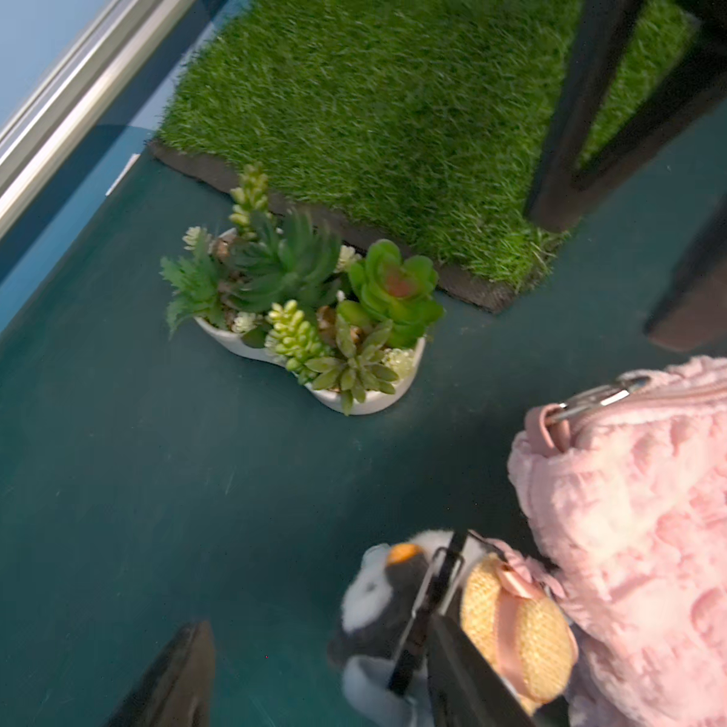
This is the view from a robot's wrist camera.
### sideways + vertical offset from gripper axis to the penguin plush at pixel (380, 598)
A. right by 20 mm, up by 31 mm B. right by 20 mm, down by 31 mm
B. right by 20 mm, down by 31 mm

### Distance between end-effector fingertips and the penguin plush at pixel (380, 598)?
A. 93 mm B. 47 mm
B. 47 mm

